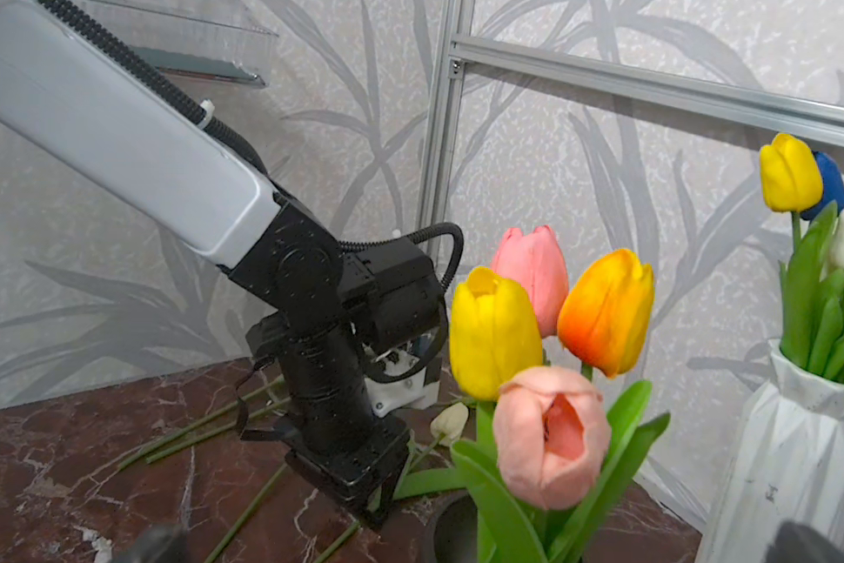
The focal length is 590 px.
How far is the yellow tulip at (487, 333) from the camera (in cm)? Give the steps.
Real span ≈ 3.2 cm
Endpoints: (449, 341), (537, 323)
Apparent span = √((537 − 449)² + (341 − 323)²) = 90 px
Distance = focal length × real span ÷ apparent span = 590 × 3.2 ÷ 90 = 21.0 cm
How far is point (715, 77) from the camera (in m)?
0.59
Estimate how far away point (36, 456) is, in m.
0.53
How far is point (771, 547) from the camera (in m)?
0.09
